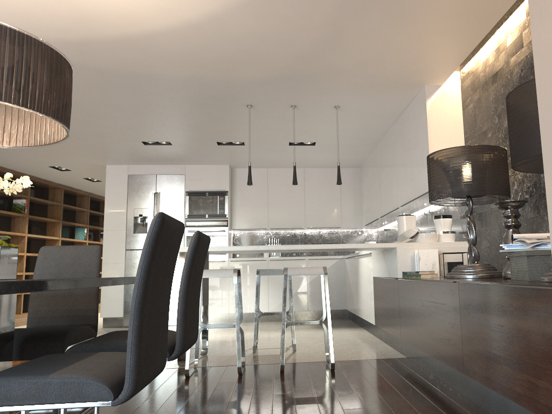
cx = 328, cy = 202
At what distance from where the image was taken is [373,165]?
23.1 ft

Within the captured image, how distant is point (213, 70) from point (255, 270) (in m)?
4.04

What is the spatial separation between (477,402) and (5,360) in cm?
241

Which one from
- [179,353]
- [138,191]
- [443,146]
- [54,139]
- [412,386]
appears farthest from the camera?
[138,191]

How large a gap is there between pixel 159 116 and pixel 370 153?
315 cm

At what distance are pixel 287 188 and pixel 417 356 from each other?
4628mm

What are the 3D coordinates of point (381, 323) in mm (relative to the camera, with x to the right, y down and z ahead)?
(557, 1261, 4924)

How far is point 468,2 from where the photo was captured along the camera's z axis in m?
3.15

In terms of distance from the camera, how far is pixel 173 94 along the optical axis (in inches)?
181

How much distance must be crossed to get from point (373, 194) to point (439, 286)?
393cm

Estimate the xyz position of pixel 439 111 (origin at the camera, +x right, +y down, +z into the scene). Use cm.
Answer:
(106, -86, 451)

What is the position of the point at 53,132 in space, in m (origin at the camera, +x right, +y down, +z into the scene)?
(-1.25, -0.32, 2.16)

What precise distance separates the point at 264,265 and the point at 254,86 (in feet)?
12.1

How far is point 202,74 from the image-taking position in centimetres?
417

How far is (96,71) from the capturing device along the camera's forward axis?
406 centimetres

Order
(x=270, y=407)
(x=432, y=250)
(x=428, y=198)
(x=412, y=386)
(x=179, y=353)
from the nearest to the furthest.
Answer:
(x=179, y=353)
(x=270, y=407)
(x=412, y=386)
(x=432, y=250)
(x=428, y=198)

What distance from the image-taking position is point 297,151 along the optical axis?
6.90 meters

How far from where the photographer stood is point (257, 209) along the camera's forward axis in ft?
25.8

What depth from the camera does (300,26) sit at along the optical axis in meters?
3.39

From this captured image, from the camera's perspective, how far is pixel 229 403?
9.25ft

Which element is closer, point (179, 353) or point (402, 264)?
point (179, 353)

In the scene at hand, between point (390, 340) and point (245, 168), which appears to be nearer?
point (390, 340)

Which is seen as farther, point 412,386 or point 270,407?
point 412,386
